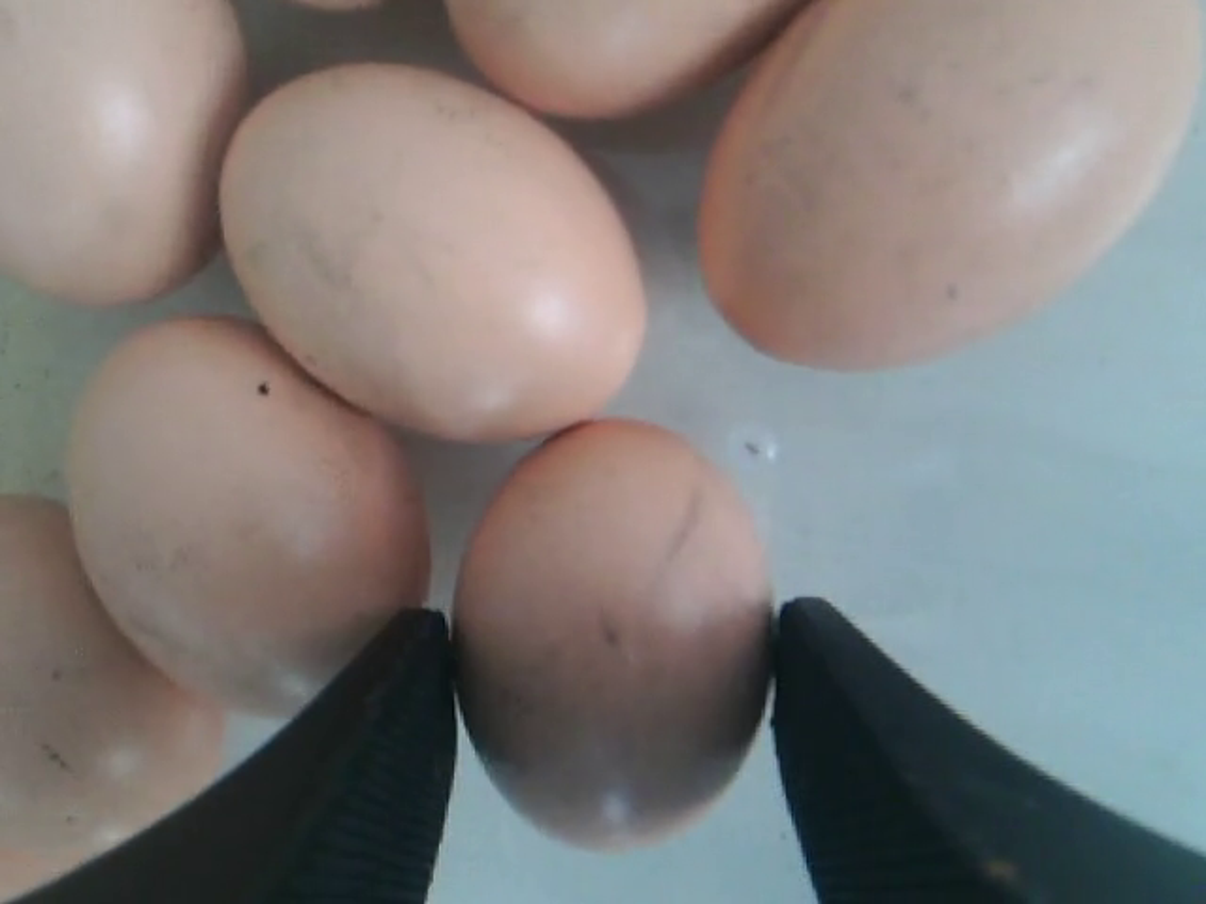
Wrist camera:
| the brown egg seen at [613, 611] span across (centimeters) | 4 |
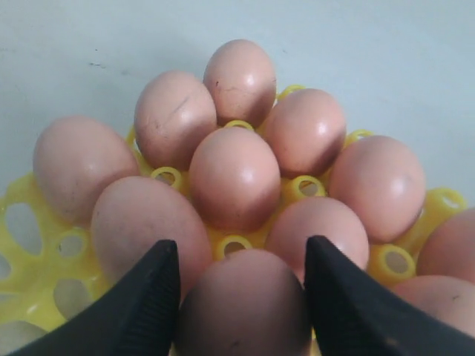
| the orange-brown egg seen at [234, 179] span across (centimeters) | 4 |
